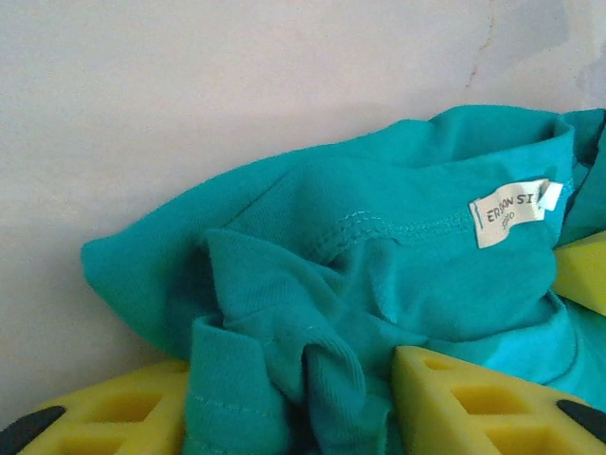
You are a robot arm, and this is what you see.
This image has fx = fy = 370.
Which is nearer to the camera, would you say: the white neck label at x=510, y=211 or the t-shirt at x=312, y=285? t-shirt
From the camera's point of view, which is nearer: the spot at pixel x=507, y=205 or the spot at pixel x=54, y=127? spot at pixel x=54, y=127
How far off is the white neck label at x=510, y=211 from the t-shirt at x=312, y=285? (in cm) 8.4
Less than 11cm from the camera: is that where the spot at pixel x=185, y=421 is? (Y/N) Y.
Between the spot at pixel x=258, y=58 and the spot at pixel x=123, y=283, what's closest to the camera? spot at pixel x=123, y=283
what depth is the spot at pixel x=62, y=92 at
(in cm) 8.1
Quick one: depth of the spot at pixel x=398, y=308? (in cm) 9.0
